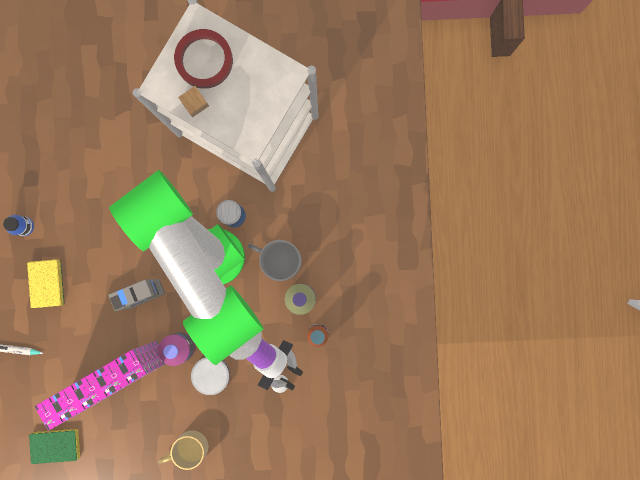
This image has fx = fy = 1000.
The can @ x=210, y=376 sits 2.23 metres from the camera.
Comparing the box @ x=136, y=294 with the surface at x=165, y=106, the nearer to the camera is the surface at x=165, y=106.
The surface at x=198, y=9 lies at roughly 1.78 metres from the camera.
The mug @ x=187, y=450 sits 2.25 metres from the camera.
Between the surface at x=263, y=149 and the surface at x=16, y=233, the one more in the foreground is the surface at x=263, y=149.
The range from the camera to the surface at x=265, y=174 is 1.92 metres.
